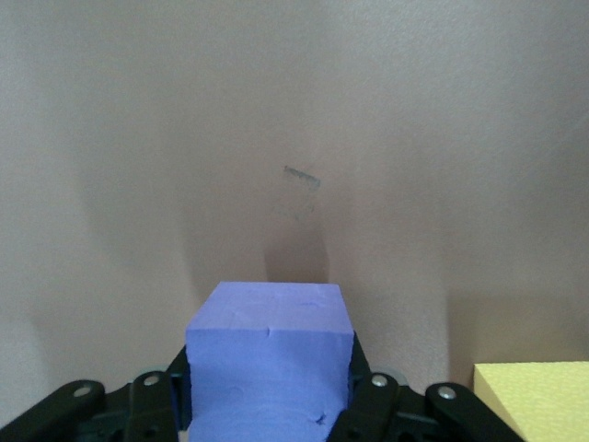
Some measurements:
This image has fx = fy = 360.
### Which of point column 248, row 256 or the purple block at pixel column 269, row 364 is the shorter distance from the camera?
[A] point column 248, row 256
[B] the purple block at pixel column 269, row 364
[B]

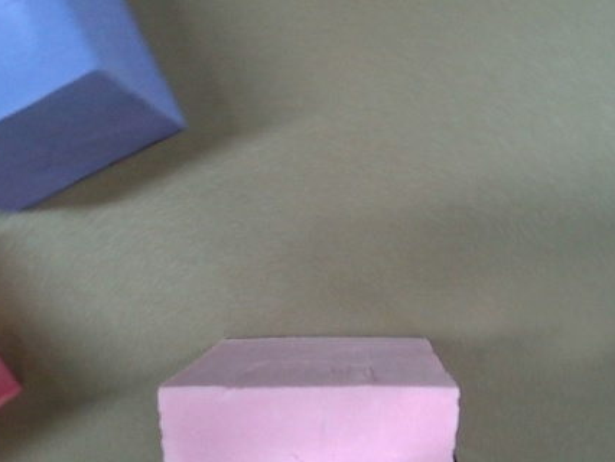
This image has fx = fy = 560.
### Which of the pink block at pixel column 308, row 461 or point column 329, row 84 is the shorter distance from the camera?
[A] the pink block at pixel column 308, row 461
[B] point column 329, row 84
[A]

